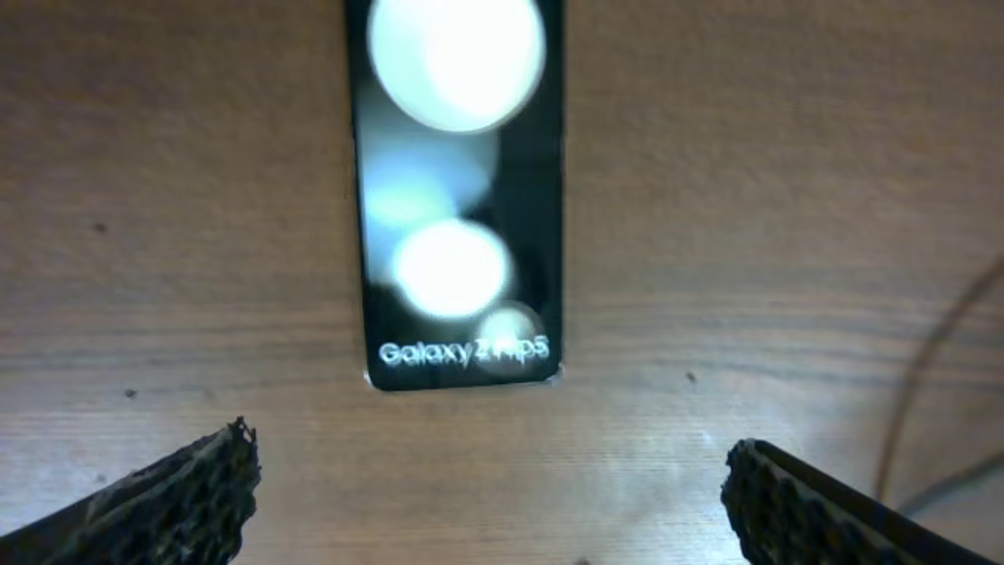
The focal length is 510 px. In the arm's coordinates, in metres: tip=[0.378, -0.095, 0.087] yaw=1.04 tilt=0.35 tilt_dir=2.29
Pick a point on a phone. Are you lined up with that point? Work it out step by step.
Phone: pixel (455, 60)
Going straight down, the gripper lands at: (471, 347)
Error right in the image ≈ -0.006 m
Error up in the image ≈ 0.097 m
Image right, in the arm's axes = (cos(yaw), sin(yaw)) = (cos(1.04), sin(1.04)) = (0.506, 0.862)
Image up, in the arm's axes = (-sin(yaw), cos(yaw)) = (-0.862, 0.506)
Move = error right * image right + error up * image up = -0.006 * (0.506, 0.862) + 0.097 * (-0.862, 0.506) = (-0.087, 0.044) m
Goal = tip + move = (0.378, -0.095) + (-0.087, 0.044) = (0.291, -0.051) m
Length of the move = sqrt((-0.087)^2 + 0.044^2) = 0.097 m
Lined up (within 0.02 m)? 0.097 >= 0.02, so no
